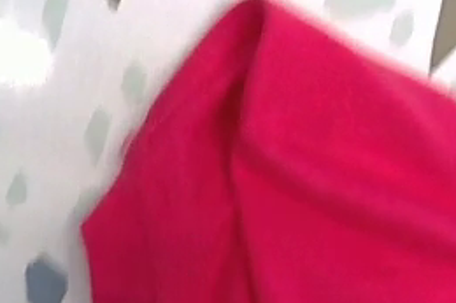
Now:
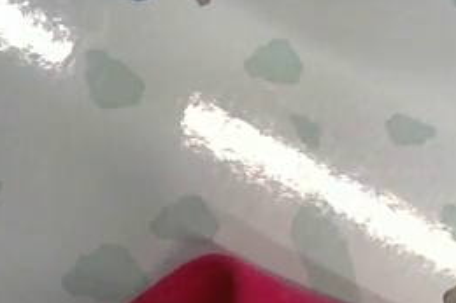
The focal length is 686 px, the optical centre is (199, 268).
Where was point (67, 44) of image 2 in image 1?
out of view
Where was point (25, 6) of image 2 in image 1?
out of view
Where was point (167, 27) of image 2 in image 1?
out of view
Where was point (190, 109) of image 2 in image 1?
out of view
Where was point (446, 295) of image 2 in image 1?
out of view
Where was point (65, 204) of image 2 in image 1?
out of view
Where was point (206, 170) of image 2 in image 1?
out of view
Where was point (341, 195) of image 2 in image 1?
out of view
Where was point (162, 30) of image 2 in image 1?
out of view
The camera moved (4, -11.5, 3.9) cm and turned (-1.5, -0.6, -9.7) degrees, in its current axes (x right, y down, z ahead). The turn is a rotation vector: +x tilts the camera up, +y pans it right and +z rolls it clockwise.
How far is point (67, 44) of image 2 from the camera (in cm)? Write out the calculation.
In image 1: out of view, so can't triangulate
Estimated depth ≈ 13.8 cm
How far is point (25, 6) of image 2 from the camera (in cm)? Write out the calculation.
In image 1: out of view, so can't triangulate
Estimated depth ≈ 13.5 cm
